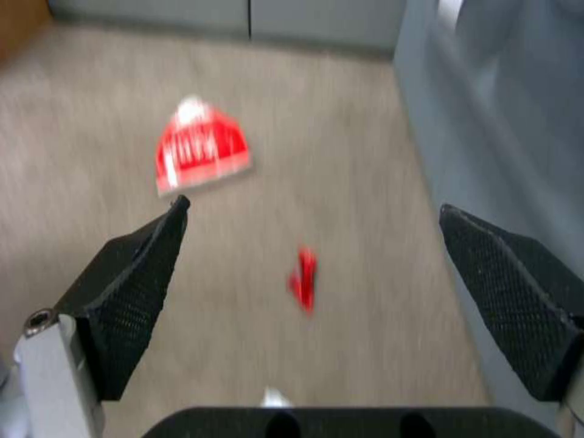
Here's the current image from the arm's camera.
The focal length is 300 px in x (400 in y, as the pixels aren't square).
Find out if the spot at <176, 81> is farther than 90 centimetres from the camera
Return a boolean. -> False
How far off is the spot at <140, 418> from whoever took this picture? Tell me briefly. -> 30.4 centimetres.
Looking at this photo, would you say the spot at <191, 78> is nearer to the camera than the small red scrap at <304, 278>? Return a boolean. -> False
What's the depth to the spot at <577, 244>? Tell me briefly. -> 21.1 centimetres, roughly.
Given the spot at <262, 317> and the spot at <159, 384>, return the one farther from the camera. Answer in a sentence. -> I think the spot at <262, 317>.
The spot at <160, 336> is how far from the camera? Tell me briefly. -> 35.4 centimetres, roughly.
